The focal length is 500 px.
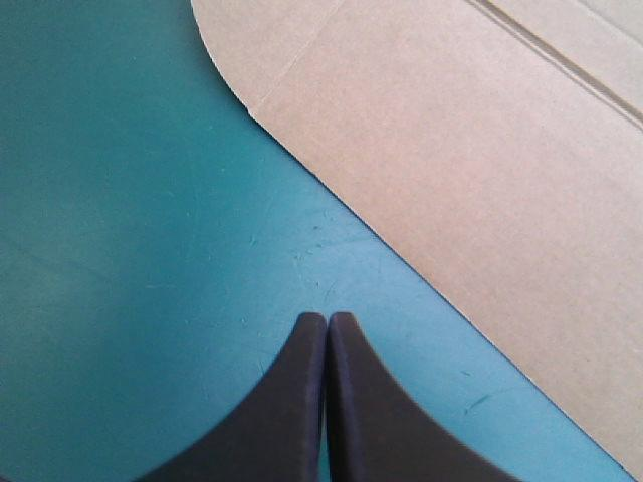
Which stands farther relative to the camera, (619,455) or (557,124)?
(557,124)

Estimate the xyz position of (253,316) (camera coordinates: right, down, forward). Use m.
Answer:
(-0.027, 0.041, 0.203)

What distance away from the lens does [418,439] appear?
0.229 feet

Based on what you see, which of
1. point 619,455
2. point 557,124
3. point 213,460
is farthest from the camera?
point 557,124

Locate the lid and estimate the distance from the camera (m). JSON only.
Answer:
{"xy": [472, 151], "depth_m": 0.211}

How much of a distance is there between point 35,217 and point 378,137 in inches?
6.14

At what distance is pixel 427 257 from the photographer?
0.203 meters

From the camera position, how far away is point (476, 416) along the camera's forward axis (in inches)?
7.39

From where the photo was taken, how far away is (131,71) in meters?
0.238

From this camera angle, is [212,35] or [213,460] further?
[212,35]

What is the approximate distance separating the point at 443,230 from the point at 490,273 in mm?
25

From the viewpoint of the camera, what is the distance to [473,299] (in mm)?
197

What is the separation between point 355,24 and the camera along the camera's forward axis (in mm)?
235

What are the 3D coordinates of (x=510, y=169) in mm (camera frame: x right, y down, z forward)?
(79, -20, 207)

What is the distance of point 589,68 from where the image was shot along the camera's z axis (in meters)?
0.211

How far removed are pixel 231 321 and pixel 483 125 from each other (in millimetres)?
135

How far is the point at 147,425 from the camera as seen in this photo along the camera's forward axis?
197 millimetres

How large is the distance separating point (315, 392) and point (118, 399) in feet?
0.481
